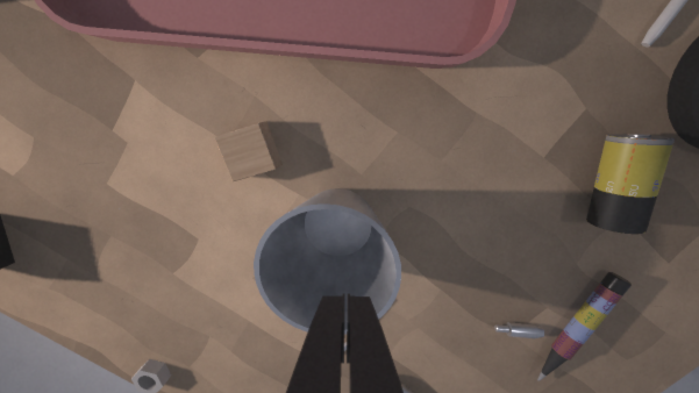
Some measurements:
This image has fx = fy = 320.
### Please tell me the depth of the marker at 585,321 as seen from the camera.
It's about 24.8 cm away.

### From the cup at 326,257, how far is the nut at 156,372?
Approximately 19.6 cm.

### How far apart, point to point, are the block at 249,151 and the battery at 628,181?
24.5 cm or so.

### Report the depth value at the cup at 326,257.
The depth is 24.9 cm.

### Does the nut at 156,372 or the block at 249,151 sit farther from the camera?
The nut is further away.

